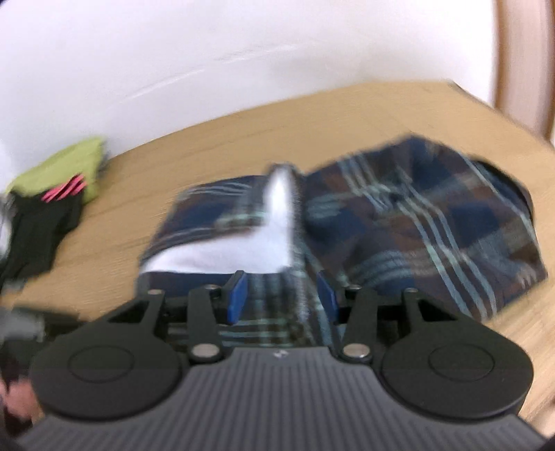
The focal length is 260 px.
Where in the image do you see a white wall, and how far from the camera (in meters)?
(207, 51), 0.590 meters

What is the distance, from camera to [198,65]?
61.3 cm

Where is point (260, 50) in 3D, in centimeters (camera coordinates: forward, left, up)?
(62.0, 6.8, 55.1)

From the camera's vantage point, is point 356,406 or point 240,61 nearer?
point 356,406

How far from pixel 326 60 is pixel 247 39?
253 mm

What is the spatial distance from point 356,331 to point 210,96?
0.800 m

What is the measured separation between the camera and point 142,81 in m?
0.595

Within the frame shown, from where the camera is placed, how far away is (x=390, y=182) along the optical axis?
34.2 centimetres

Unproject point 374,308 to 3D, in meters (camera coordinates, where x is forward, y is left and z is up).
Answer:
(0.086, -0.032, -0.026)

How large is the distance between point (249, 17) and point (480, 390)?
33.32 inches

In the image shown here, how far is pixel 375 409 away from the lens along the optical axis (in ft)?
0.134

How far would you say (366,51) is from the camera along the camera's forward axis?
0.654 meters

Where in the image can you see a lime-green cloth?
(69, 166)

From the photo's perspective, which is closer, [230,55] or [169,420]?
[169,420]

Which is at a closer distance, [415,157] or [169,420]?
[169,420]

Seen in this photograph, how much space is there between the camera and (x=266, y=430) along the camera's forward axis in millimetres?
38

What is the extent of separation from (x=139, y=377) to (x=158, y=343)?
0.014 m

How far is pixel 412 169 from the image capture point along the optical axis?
343 mm

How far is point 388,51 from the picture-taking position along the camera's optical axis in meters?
0.658
